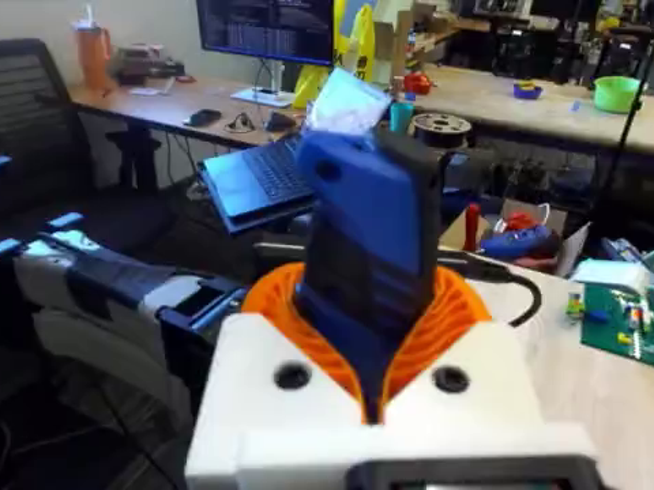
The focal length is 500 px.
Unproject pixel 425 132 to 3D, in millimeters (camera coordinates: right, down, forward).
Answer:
(329, -374, 1633)

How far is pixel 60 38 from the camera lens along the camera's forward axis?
2.16 metres

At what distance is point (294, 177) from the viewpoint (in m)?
1.13

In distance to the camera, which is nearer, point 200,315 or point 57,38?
point 200,315

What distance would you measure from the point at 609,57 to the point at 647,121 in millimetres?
599

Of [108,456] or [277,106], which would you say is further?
[277,106]

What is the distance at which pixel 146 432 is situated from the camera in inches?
62.28

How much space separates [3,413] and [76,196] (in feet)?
2.63

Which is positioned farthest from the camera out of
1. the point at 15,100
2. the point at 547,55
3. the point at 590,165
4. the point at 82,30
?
the point at 547,55

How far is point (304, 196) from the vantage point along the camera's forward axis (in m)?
1.06

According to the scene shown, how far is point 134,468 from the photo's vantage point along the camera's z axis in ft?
4.79

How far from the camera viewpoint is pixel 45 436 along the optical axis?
5.120 feet

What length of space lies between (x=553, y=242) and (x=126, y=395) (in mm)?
1422

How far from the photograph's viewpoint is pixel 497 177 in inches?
112.04

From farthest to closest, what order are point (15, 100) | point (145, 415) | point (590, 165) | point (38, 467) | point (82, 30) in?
1. point (590, 165)
2. point (82, 30)
3. point (15, 100)
4. point (145, 415)
5. point (38, 467)

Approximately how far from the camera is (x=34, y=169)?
1.90 metres

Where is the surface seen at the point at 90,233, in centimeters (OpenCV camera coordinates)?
(-81.0, -4.1, 176.5)

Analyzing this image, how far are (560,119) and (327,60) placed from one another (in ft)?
3.34

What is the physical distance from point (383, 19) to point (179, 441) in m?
1.89

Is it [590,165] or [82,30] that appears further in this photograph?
[590,165]

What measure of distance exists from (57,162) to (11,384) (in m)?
0.81

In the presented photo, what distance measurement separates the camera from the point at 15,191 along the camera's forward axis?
6.062 ft

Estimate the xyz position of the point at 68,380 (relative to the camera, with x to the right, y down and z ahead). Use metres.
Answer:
(-0.877, 0.462, 1.760)
